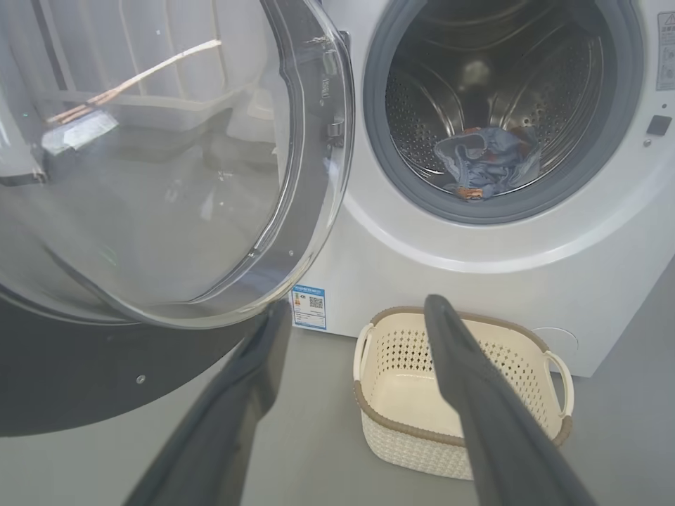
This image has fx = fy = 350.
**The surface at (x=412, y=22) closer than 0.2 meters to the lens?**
nope

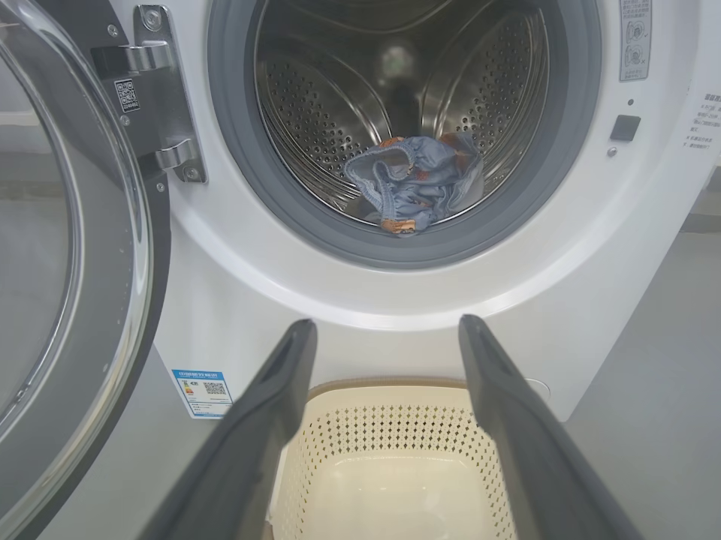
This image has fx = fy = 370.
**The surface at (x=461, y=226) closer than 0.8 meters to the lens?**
yep

